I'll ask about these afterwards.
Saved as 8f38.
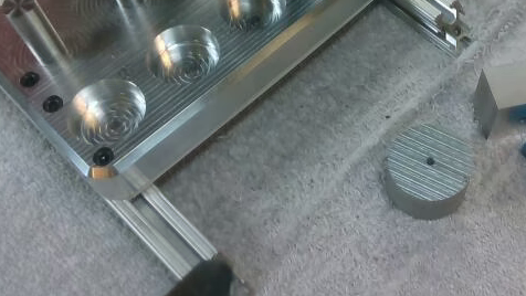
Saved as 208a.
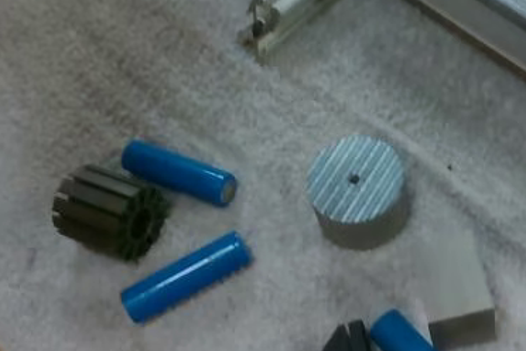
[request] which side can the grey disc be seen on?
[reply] Right.
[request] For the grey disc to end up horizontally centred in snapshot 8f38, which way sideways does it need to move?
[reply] Left.
